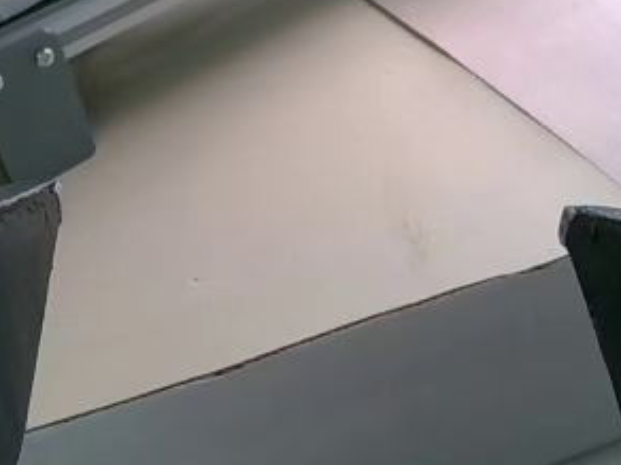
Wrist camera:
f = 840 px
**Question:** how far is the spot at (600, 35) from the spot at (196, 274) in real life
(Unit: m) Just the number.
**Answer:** 0.224

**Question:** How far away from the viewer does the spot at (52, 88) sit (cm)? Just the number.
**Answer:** 33.4

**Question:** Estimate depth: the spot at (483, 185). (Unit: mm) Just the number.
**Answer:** 337

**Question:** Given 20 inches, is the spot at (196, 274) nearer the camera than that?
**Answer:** Yes

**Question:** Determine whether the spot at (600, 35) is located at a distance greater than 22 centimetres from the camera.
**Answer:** Yes

